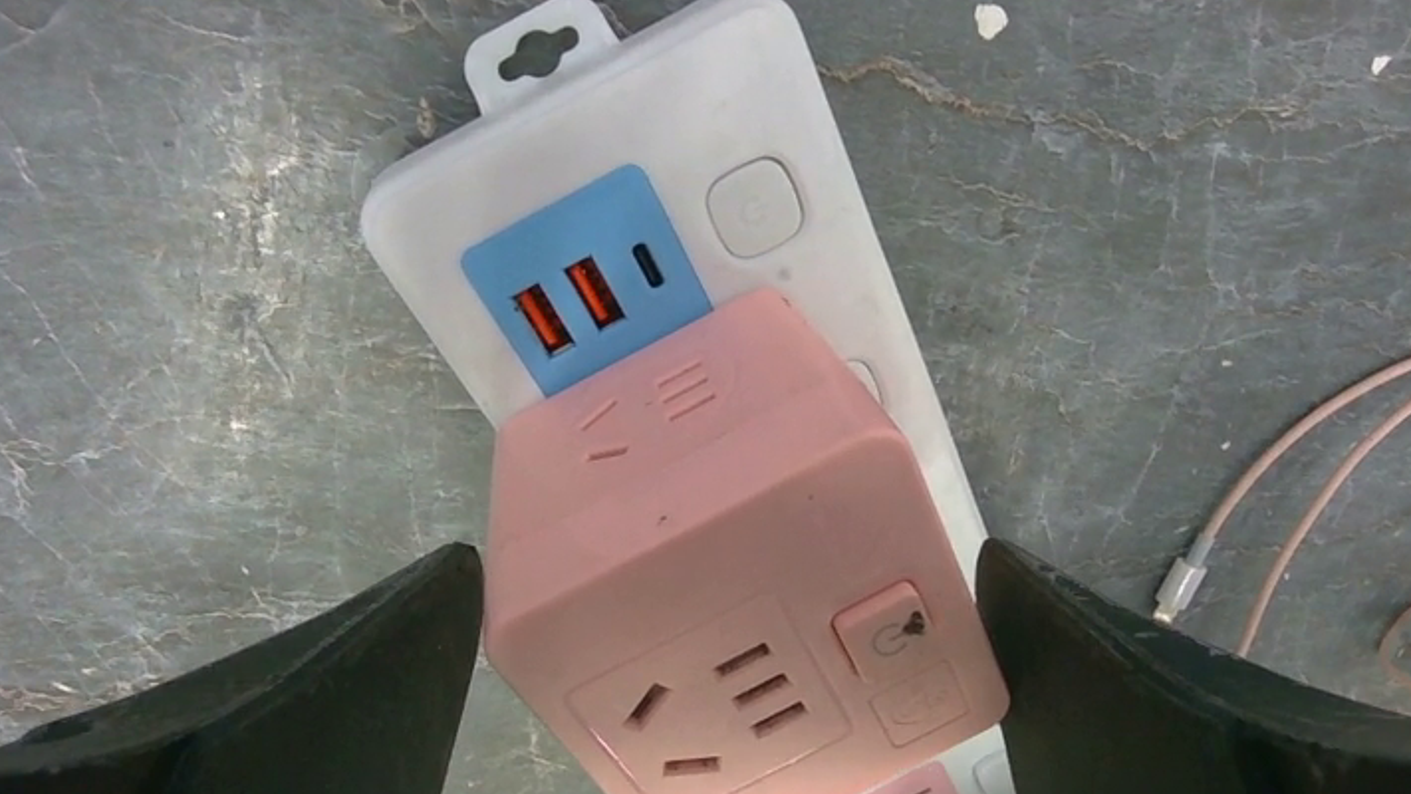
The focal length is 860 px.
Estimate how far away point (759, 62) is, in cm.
13.9
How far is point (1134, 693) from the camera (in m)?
0.090
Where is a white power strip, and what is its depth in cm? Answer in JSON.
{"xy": [689, 102], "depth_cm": 14.0}
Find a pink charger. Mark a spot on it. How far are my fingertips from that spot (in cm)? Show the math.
Where the fingertips would meet: at (725, 561), depth ≈ 14.9 cm
Pink charger: at (737, 644), depth ≈ 11.4 cm
Ahead = object depth − fingertip depth = 11.4 − 14.9 = -3.5 cm
Right of the fingertips ≈ 0.2 cm
Down from the fingertips ≈ 0.7 cm
Total distance = √(ahead² + right² + down²) = √((-3.5)² + 0.2² + 0.7²) = 3.6 cm
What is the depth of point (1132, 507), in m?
0.238
